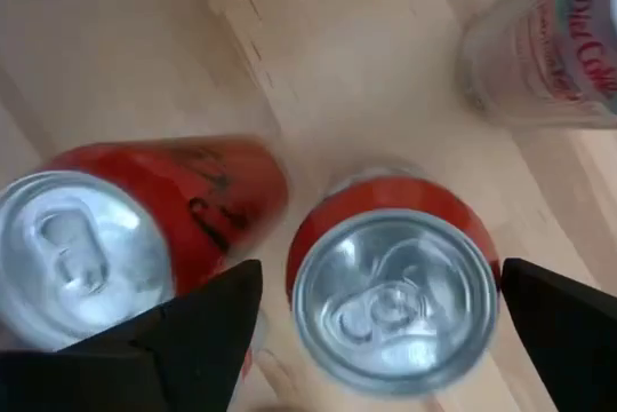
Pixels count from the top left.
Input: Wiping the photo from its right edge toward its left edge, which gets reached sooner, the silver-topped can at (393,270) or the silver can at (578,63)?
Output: the silver can
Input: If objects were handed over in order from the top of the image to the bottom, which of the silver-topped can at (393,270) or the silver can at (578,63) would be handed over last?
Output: the silver-topped can
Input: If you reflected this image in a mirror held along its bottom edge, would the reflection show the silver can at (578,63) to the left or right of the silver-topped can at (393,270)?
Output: right
